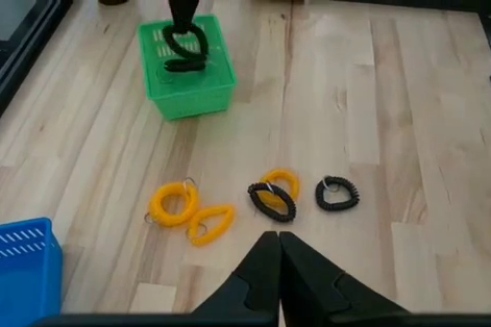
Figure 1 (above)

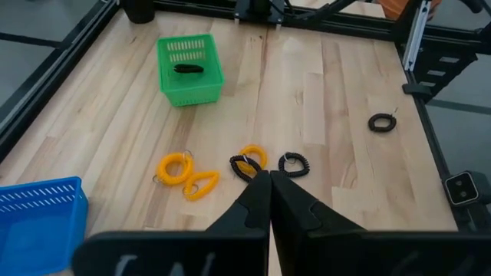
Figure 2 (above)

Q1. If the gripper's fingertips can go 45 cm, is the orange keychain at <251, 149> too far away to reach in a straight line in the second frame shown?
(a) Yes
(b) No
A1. b

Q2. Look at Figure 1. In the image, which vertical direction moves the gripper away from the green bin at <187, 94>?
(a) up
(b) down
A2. b

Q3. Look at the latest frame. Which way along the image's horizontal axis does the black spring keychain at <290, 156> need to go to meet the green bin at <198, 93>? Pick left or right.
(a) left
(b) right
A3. a

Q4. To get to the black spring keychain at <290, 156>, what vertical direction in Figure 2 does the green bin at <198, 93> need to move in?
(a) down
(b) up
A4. a

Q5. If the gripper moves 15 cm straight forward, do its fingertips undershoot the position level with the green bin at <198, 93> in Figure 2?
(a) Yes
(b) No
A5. a

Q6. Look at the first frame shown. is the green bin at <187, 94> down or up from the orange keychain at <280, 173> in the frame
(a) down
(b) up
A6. b

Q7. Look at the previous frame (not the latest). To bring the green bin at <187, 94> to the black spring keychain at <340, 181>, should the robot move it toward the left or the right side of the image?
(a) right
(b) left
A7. a

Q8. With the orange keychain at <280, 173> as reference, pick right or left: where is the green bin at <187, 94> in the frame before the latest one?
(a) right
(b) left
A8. b

